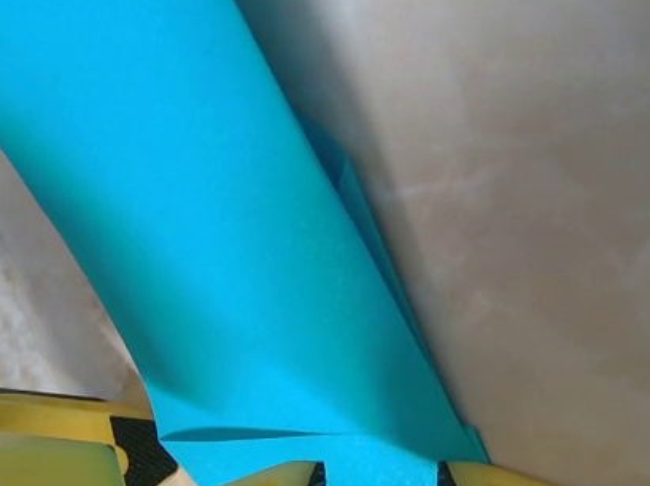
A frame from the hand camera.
The z-distance from the camera to the spot at pixel (442, 246) is 3 inches.
The distance between the lens and the spot at pixel (213, 154) is 4 inches.
Of the spot at pixel (218, 402) and the spot at pixel (285, 466), the one nearer the lens is the spot at pixel (285, 466).
The spot at pixel (61, 148) lies at roughly 5 inches from the camera.
